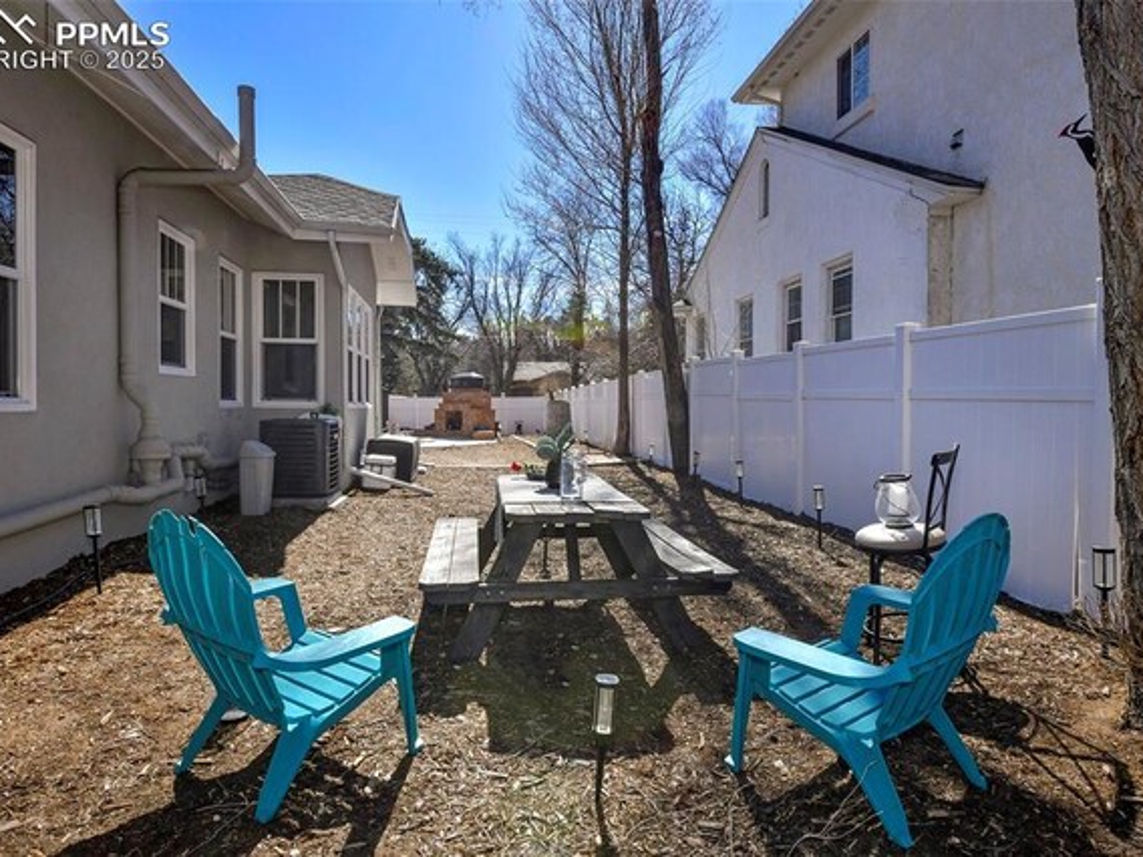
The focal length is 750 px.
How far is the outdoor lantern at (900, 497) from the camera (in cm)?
388.7
